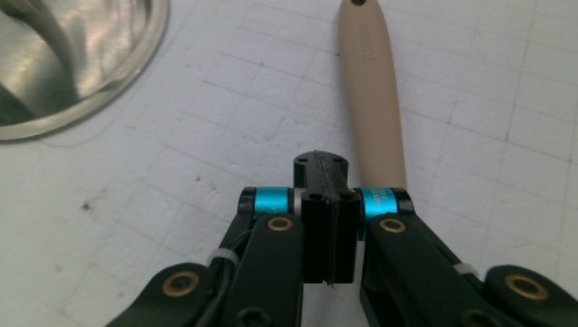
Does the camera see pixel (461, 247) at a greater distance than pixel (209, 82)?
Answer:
No
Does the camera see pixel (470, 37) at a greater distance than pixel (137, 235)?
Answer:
Yes
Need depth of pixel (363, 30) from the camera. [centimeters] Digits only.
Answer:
13.6
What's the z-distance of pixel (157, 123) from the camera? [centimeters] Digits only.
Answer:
14.8
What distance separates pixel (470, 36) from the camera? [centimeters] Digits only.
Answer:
14.9
